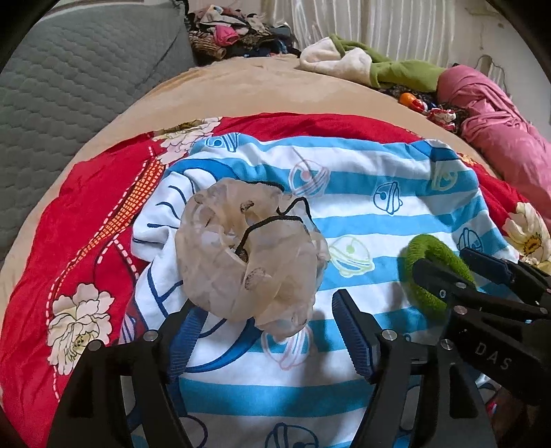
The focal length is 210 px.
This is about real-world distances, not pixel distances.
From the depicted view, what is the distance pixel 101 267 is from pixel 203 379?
127 mm

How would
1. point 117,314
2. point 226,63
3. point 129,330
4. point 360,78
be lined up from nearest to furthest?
point 129,330 < point 117,314 < point 360,78 < point 226,63

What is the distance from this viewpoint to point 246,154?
0.17 m

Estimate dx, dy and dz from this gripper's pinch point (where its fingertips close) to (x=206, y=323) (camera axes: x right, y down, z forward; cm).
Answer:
(-4.5, 2.5, 0.3)

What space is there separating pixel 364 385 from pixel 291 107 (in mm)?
436

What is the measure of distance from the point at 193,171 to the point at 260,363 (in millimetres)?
148

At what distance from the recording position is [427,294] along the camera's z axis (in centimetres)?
12.3

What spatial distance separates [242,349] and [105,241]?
0.509 ft

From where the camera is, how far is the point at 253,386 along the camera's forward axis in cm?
10.9

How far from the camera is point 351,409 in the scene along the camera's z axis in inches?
3.79

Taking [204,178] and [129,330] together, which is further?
[204,178]

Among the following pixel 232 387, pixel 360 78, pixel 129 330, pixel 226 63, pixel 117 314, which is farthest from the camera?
pixel 226 63

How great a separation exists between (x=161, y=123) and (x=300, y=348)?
0.43 m

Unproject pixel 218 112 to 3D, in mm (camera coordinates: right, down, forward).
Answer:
(-102, -233, 345)

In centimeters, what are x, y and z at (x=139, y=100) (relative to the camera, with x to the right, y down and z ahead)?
(-46.9, -48.0, 53.2)

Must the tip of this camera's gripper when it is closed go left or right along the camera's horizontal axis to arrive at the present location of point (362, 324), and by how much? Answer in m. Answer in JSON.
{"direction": "right", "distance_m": 0.040}

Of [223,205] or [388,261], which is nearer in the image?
[223,205]

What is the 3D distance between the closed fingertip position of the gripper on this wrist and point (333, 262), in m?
0.06

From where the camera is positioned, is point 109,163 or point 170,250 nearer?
point 170,250

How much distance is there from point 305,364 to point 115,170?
0.33 meters

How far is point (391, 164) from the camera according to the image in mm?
170

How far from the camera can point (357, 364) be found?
0.246 feet

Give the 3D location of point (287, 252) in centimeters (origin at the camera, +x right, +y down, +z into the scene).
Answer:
(0.7, 0.7, 9.0)

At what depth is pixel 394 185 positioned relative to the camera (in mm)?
184

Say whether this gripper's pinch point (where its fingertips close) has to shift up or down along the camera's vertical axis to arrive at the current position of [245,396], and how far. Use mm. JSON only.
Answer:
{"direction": "down", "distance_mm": 64}

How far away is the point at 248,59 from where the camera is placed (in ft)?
3.01

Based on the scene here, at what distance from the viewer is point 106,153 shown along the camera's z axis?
27.8cm
